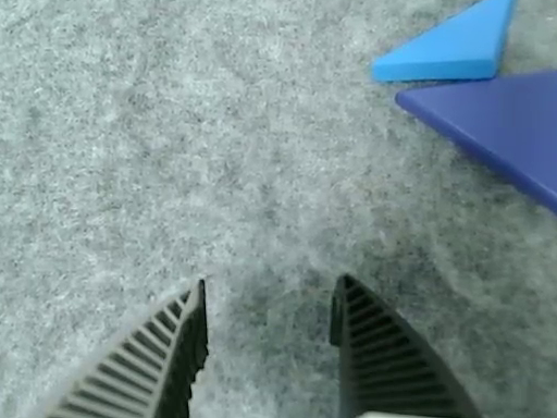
The estimated depth of the point at x=256, y=379 from the camera is fifteen centimetres.
The distance from the camera to the light blue triangle at x=452, y=42 is fourteen centimetres.
The point at x=385, y=187 and the light blue triangle at x=452, y=42 are four centimetres apart.
The camera sees the dark blue triangle at x=522, y=133 at a depth of fourteen centimetres.
From the lens, the point at x=385, y=187 is about fifteen centimetres away.
Looking through the camera, the point at x=518, y=137 is about fourteen centimetres away.
The point at x=82, y=242 is at a depth of sixteen centimetres.
